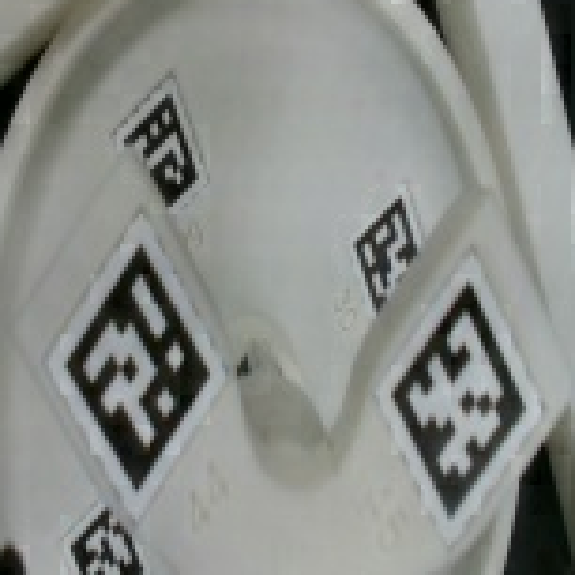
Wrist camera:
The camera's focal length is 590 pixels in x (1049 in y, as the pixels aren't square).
**Question:** What's the depth of the disc at pixel (291,92) in this frame (mm)?
**Answer:** 220 mm

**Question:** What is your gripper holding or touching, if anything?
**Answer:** I can't tell, because no gripper fingers can be clearly made out in this view.

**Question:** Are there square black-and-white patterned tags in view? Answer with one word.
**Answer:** Yes

**Question:** Find the depth of pixel (464,441). Measure in mm.
**Answer:** 130 mm

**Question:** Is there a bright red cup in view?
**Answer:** No, there is no bright red cup in view.

**Question:** How far do you reckon the disc at pixel (291,92) is from pixel (54,546) (mm)?
**Answer:** 133 mm

